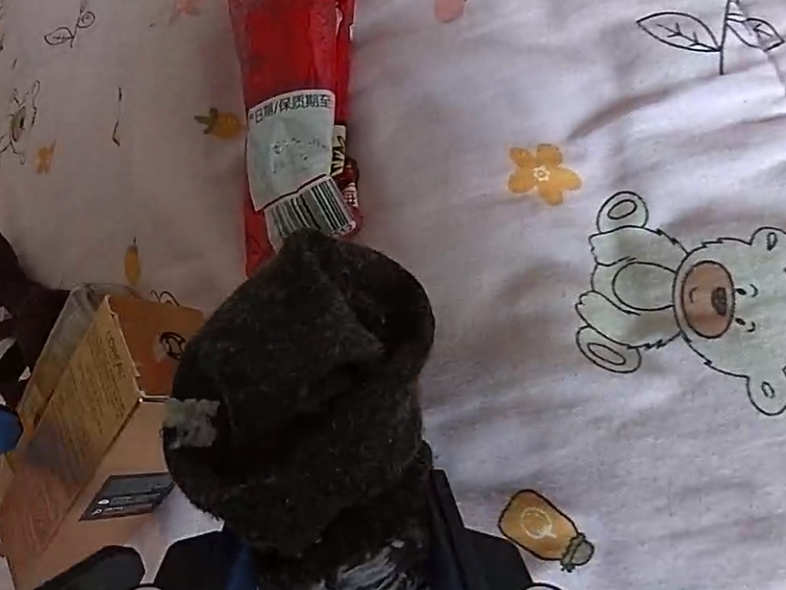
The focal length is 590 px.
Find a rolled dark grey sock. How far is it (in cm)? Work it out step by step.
Location: (313, 391)
Opposite edges: (161, 444), (429, 448)
Apparent span = √((429 − 161)² + (448 − 444)²) = 268 px
Real span ≈ 4.6 cm
Depth = focal length × real span / apparent span = 590 × 4.6 / 268 = 10.1 cm
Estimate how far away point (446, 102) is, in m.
0.147
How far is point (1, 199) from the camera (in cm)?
28.0
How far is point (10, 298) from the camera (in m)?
0.239
